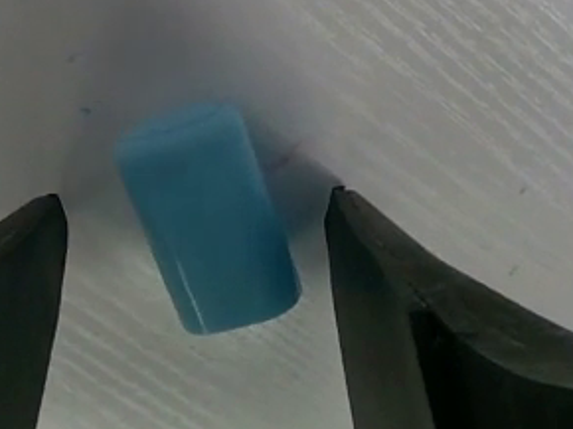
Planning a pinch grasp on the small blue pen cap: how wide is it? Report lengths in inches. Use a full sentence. The real-world width of the small blue pen cap is close to 0.9 inches.
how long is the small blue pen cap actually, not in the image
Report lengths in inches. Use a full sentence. End to end, the small blue pen cap spans about 1.6 inches.
